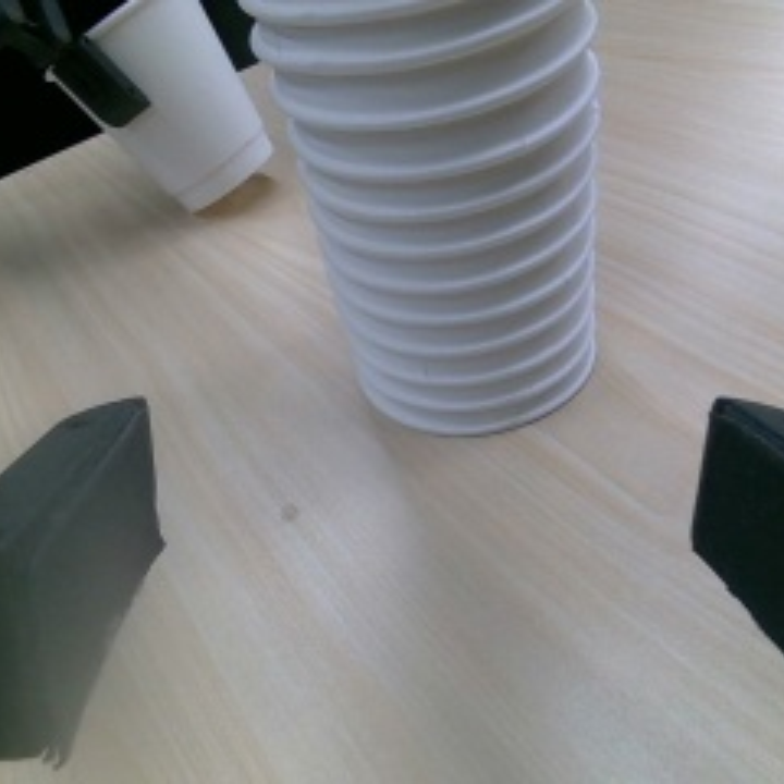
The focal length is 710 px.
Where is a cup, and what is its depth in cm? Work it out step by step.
Location: (197, 138)
Opposite edges: (108, 136), (231, 68)
Span in pixels = √((231 - 108)² + (136 - 68)²) = 141 px
Actual span ≈ 6.9 cm
Depth = focal length × actual span / span in pixels = 710 × 6.9 / 141 = 34.7 cm
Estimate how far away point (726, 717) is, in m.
0.159
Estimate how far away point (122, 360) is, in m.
0.310
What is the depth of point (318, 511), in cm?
22.6
